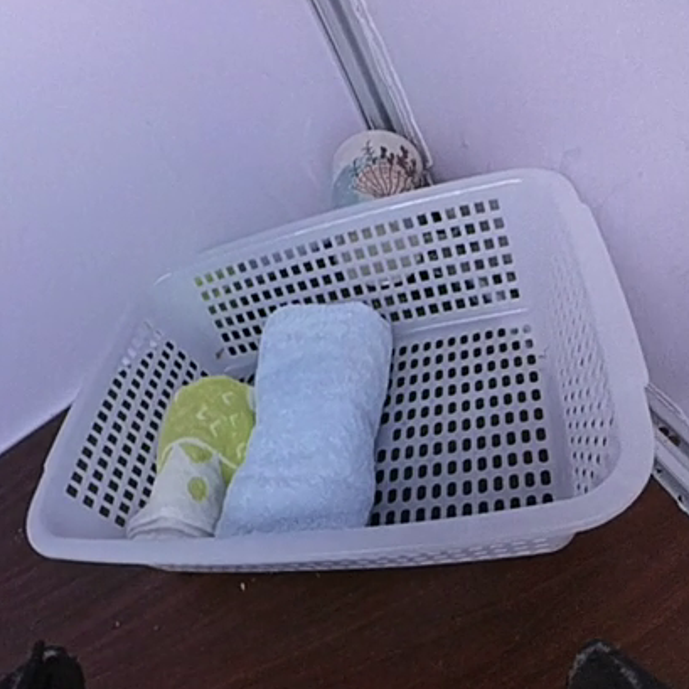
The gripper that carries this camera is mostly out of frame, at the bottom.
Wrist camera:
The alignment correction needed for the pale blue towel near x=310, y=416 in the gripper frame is 0.5 centimetres to the left and 7.1 centimetres down.
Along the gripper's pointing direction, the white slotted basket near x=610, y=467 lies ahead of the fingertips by 11.6 centimetres.
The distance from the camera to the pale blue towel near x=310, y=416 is 34.2 centimetres.
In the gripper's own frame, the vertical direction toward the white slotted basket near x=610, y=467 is down.
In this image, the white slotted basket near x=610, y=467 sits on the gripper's right.
